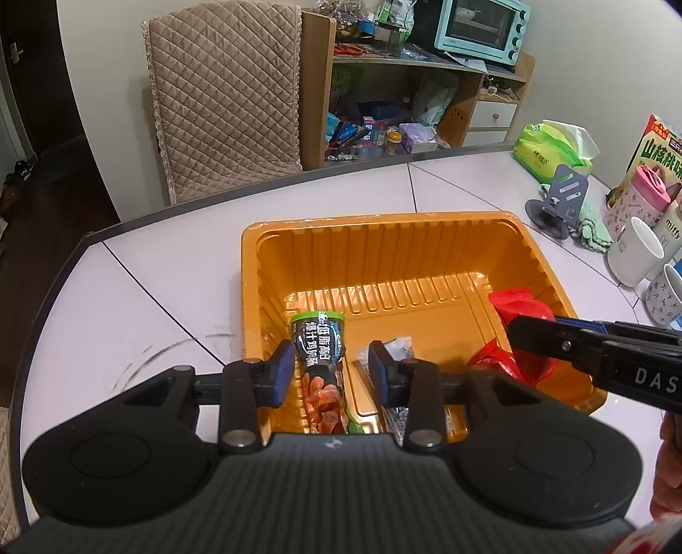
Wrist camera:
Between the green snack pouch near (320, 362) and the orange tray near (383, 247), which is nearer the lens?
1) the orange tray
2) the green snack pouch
2) the green snack pouch

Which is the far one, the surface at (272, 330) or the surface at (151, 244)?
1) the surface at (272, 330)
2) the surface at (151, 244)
2) the surface at (151, 244)

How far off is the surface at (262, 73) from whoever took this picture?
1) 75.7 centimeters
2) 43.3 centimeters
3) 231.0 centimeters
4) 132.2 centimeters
1) 75.7 centimeters

